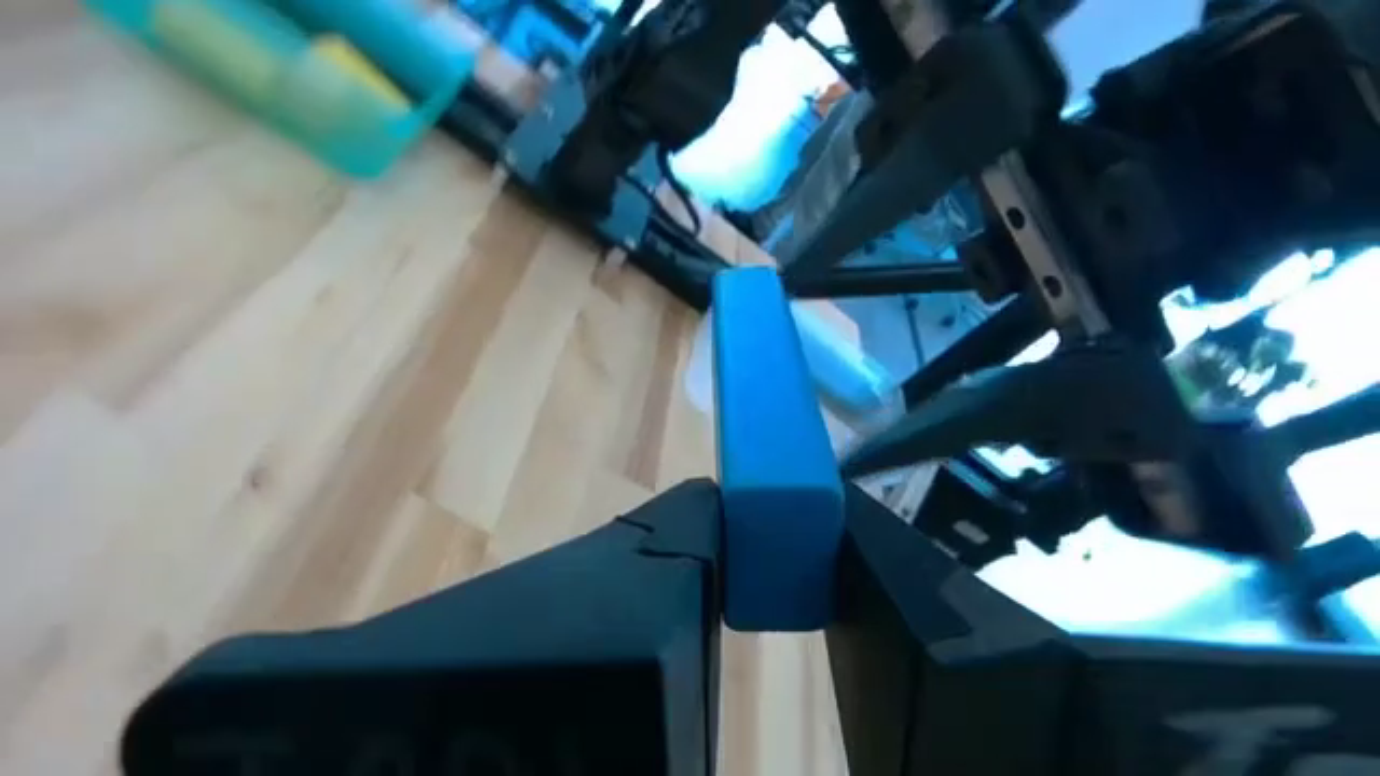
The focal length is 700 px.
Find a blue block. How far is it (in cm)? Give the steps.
Position in the image: (779, 470)
Endpoints: (719, 452), (829, 447)
Span in the image = √((829 - 719)² + (452 - 447)²) = 110 px
Physical span ≈ 1.4 cm
Depth = focal length · physical span / span in the image = 700 · 1.4 / 110 = 8.9 cm
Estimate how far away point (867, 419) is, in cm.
61.2
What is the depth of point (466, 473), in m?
0.36
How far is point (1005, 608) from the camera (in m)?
0.06
